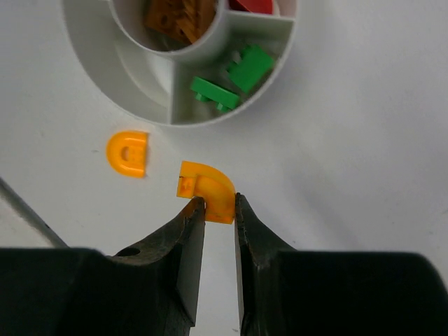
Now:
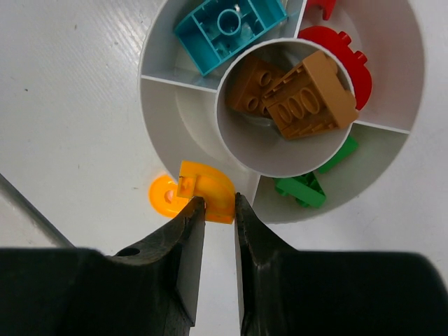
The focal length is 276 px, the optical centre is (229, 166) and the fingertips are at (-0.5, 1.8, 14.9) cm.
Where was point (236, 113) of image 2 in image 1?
[152, 30]
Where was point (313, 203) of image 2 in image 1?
[226, 103]
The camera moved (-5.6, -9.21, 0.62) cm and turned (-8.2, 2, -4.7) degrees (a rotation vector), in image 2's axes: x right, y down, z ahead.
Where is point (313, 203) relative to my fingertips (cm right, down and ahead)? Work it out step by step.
In image 1: (226, 103)
Lens distortion: small
Corrected for the turn = (226, 103) rotated by (8.2, -2, 4.7) degrees = (223, 59)
Parallax in y = 59 - 203 = -144 px
Pixels from centre = 59 - 166 = -107 px
Depth = (focal length * move down - pixels from centre * move ahead) / parallax = (276 * (-9.21) - (-107) * 0.62) / (-144) = (-2541.96 - (-66.34)) / (-144) = -2475.62 / (-144) = 17.2 cm
Right of the camera = (x - centre x) * depth / focal length = (313 - 229) * 17.2 / 276 = 5.2 cm
Down from the camera = (y - centre y) * depth / focal length = (203 - 166) * 17.2 / 276 = 2.3 cm
Offset = (right, down, depth) - fingertips = (5.2, 2.3, 17.2) - (-0.5, 1.8, 14.9) = (5.7, 0.5, 2.3) cm
Would the fingertips close on that exact spot? no
